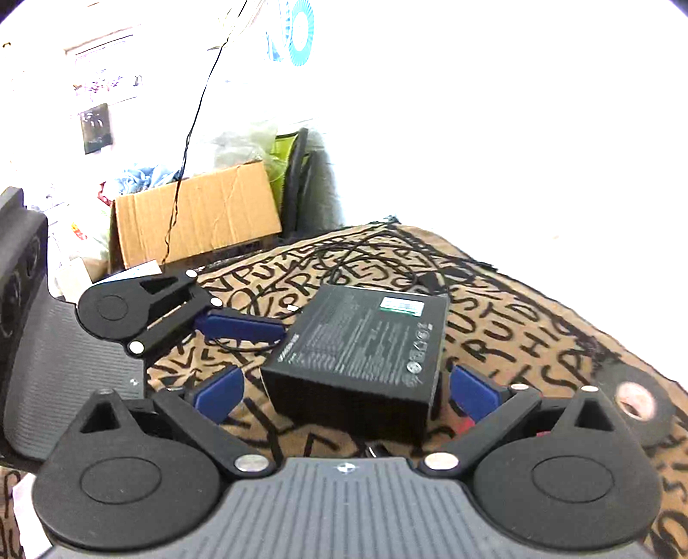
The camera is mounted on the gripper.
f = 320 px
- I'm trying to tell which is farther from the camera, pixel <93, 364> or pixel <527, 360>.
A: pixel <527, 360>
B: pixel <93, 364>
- A
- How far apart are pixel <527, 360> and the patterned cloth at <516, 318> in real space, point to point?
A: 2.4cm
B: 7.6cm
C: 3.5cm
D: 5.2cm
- D
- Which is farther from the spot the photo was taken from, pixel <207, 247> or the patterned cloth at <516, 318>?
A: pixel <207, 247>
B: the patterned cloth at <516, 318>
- A
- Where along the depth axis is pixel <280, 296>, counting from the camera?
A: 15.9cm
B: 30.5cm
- B
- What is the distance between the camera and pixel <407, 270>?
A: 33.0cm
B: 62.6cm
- A
